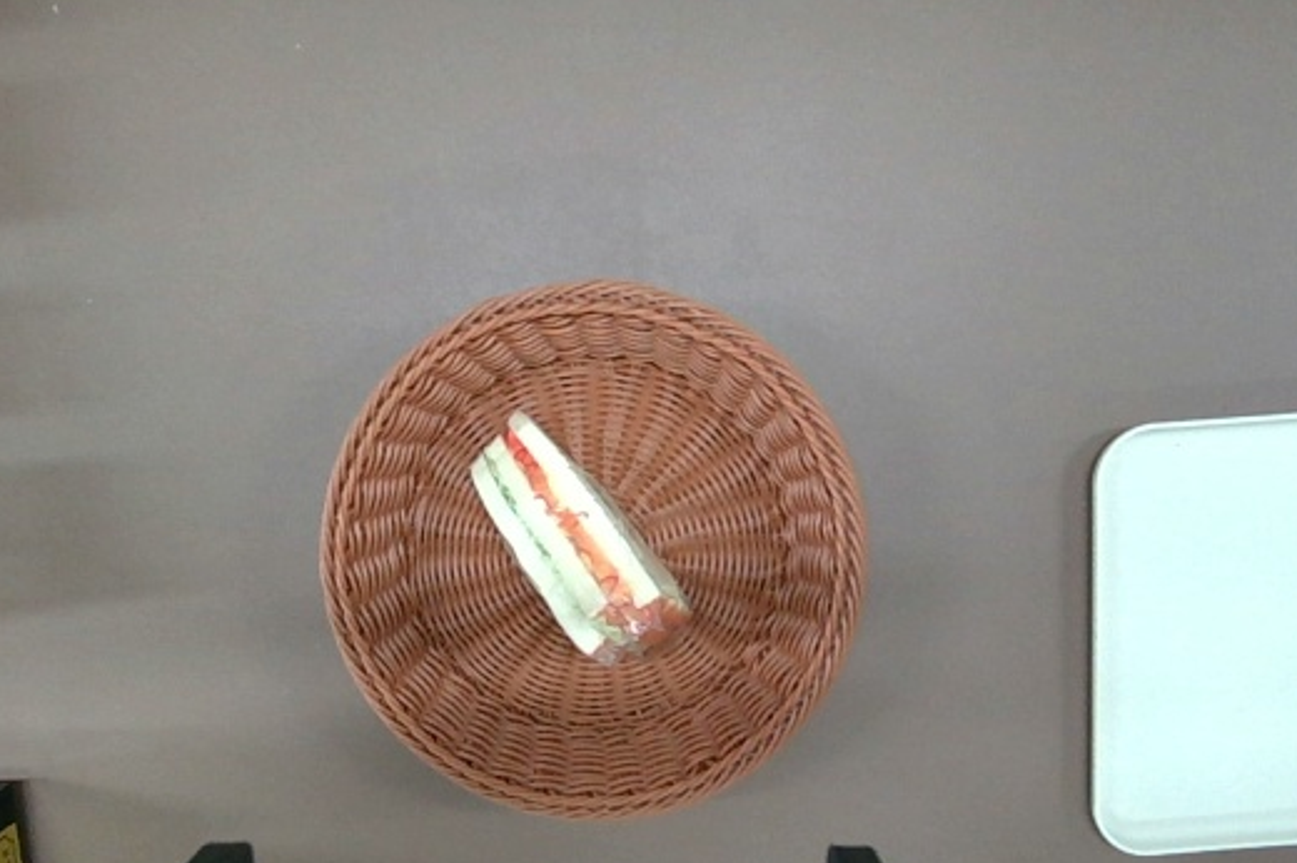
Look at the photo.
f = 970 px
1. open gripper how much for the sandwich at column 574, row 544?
about 5.3 centimetres
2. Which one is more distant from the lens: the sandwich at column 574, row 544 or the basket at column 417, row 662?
the basket
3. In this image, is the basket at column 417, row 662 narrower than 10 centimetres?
no
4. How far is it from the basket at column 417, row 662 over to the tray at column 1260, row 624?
about 50.3 centimetres
